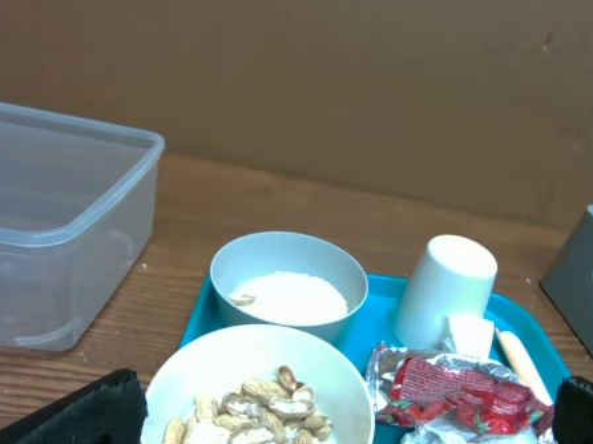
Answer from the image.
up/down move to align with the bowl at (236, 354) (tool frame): 10.8 centimetres down
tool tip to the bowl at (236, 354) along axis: 13.7 centimetres
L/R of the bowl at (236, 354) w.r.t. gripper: left
